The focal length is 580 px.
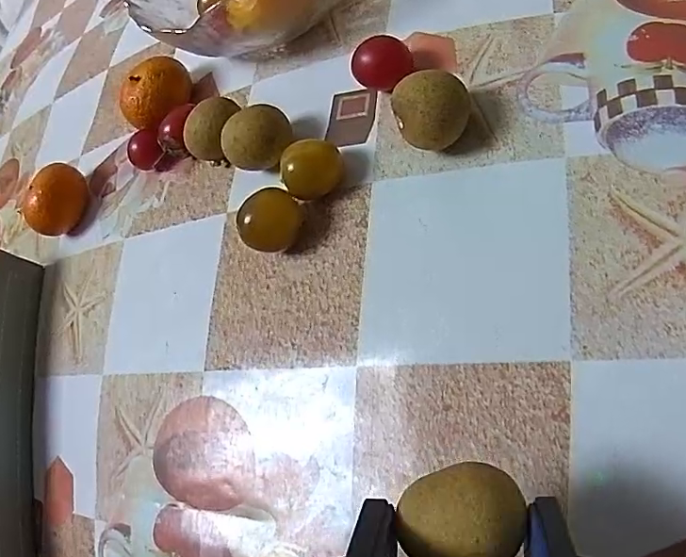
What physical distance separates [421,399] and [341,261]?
5.5cm

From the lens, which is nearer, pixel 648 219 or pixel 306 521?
pixel 648 219

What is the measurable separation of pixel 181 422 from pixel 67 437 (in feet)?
0.274

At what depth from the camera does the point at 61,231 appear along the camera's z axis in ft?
0.931

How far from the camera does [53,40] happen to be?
1.380 ft

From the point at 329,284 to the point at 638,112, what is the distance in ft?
0.375

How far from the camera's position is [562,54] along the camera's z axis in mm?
178

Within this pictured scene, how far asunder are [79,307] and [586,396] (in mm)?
236

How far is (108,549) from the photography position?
8.53 inches

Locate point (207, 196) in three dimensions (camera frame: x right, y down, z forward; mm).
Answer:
(-58, -35, 241)

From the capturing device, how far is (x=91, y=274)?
10.69 inches

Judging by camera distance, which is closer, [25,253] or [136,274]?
[136,274]

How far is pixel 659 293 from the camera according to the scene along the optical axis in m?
0.140

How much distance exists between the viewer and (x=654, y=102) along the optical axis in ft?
0.514

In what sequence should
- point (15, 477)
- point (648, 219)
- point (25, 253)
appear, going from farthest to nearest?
point (25, 253) → point (15, 477) → point (648, 219)

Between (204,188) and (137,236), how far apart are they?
43 millimetres

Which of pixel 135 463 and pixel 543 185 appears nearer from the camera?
pixel 543 185

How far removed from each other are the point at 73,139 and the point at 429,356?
0.278m

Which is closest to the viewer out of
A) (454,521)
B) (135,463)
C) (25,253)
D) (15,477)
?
(454,521)

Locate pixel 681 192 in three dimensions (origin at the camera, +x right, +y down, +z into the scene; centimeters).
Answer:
(9.5, -2.8, 14.5)

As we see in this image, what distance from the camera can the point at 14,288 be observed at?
11.00 inches

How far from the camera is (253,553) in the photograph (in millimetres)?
179

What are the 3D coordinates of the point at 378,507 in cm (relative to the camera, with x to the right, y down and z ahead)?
(0.6, 4.6, 11.0)
